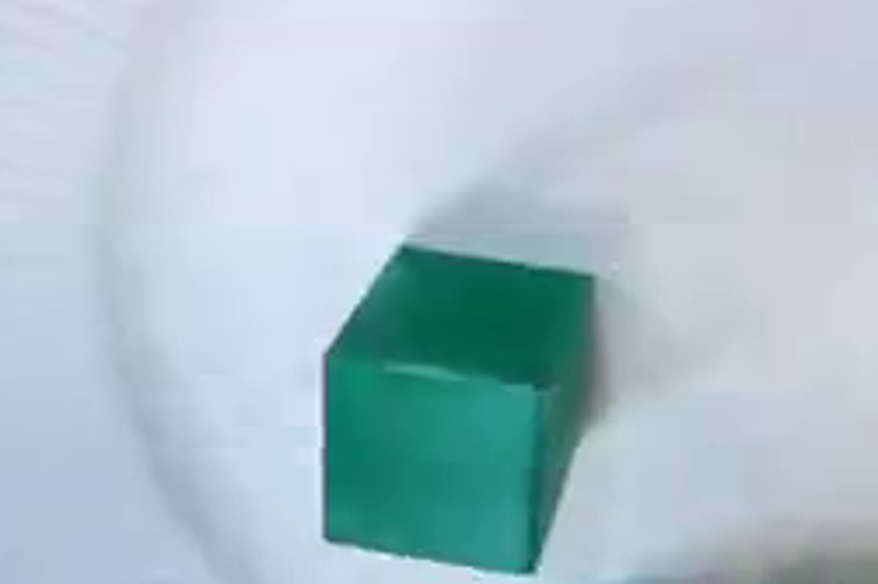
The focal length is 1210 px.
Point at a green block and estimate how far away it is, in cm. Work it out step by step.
Location: (459, 358)
Opposite edges: (429, 557), (474, 259)
Apparent span = √((474 − 429)² + (557 − 259)²) = 301 px
Physical span ≈ 3.3 cm
Depth = focal length × physical span / apparent span = 1210 × 3.3 / 301 = 13.3 cm
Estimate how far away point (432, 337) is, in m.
0.126
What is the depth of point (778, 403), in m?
0.140
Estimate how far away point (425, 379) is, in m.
0.122
